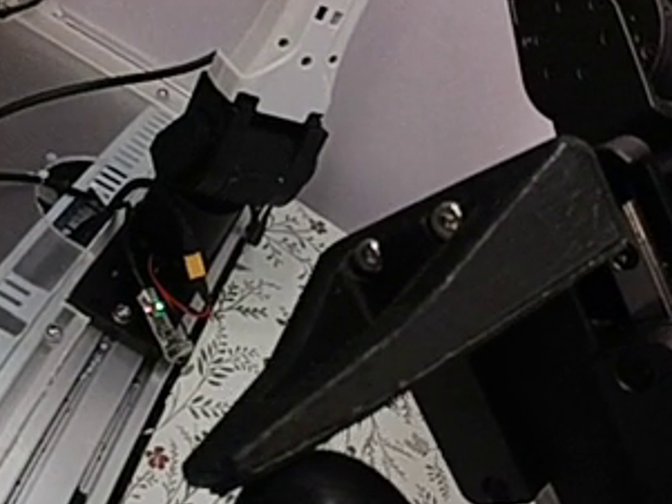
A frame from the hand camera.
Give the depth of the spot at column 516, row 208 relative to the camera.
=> It's 0.113 metres away.
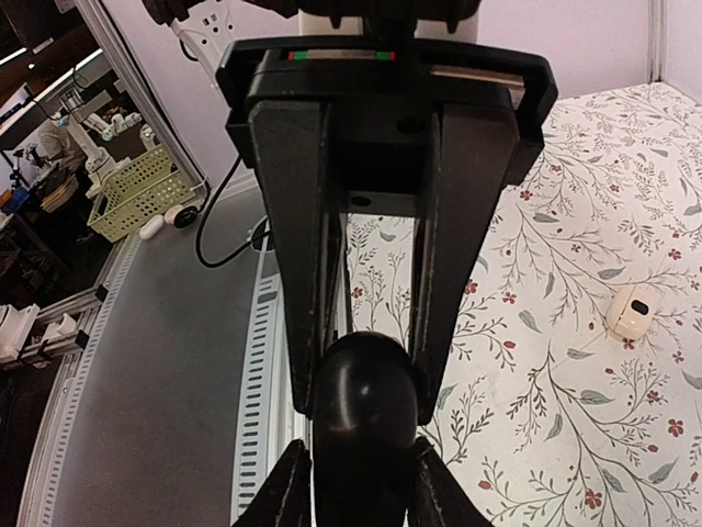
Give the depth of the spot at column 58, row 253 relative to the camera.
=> It's 2.613 metres away.
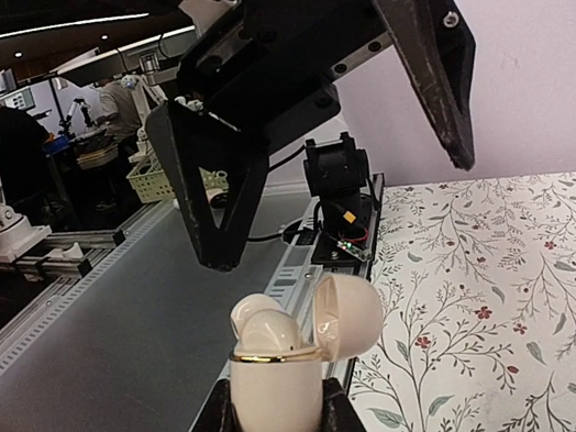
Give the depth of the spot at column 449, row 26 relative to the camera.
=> It's 0.114 metres away.
